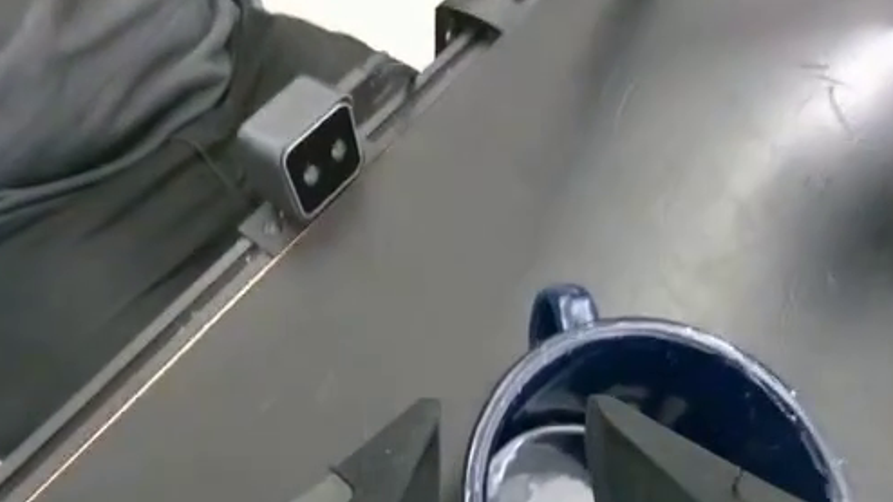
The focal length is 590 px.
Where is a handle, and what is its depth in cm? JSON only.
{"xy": [564, 309], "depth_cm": 17.7}
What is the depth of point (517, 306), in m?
0.265
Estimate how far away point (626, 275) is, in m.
0.276
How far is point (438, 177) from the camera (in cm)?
29.1
